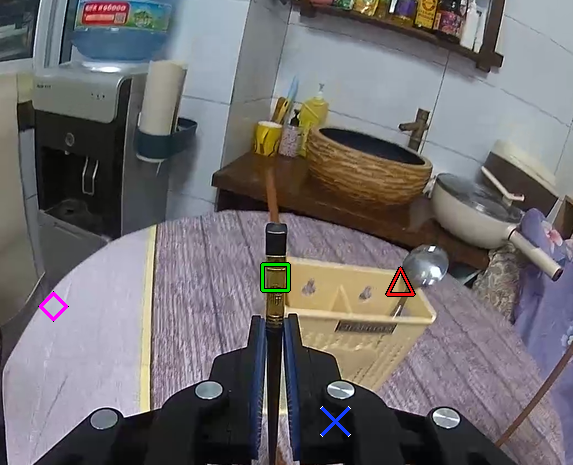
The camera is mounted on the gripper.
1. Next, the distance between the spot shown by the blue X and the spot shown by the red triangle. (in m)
The spot shown by the blue X and the spot shown by the red triangle are 0.279 m apart.
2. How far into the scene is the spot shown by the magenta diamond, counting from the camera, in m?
In this image, the depth of the spot shown by the magenta diamond is roughly 0.357 m.
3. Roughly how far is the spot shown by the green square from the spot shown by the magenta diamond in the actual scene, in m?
Straight-line distance, the spot shown by the green square to the spot shown by the magenta diamond: 0.392 m.
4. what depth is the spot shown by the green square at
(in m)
The spot shown by the green square has a depth from the camera of 0.113 m.
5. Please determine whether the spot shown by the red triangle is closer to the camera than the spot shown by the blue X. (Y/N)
N
